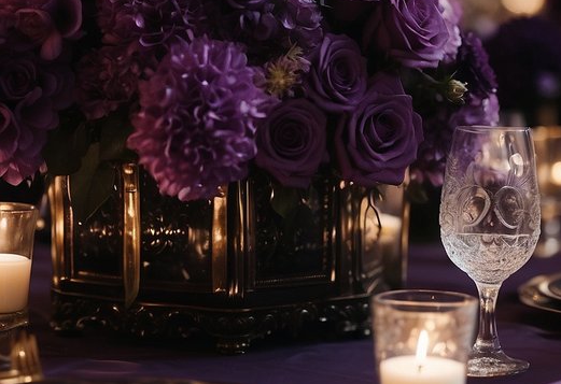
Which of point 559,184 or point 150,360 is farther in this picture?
point 559,184

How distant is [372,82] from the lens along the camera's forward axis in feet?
4.89

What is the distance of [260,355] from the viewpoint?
151cm

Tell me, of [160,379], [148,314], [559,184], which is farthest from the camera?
[559,184]

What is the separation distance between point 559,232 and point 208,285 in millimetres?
937

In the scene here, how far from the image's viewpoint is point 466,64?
1609 mm

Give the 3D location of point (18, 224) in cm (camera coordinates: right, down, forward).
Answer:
(-25, 3, 156)

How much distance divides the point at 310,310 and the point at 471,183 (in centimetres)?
21

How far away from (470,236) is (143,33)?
1.13 ft

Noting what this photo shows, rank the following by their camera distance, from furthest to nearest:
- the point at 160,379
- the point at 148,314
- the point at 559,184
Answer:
the point at 559,184 → the point at 148,314 → the point at 160,379

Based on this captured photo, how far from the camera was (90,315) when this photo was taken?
5.19 feet

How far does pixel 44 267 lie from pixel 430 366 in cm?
87

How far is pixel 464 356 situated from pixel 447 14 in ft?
1.65

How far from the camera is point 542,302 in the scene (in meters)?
1.70

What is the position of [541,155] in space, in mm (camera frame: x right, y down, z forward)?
(351, -49, 2163)

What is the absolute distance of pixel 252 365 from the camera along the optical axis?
4.83 feet

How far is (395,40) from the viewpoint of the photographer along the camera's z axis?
1.48m

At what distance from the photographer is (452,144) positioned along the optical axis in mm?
1460

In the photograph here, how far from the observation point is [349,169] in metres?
1.46

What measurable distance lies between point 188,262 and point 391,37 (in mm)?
283

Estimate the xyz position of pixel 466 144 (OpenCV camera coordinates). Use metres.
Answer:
(0.17, -0.04, 1.44)

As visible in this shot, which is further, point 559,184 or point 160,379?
point 559,184

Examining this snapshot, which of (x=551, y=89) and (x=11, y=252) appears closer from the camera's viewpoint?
(x=11, y=252)
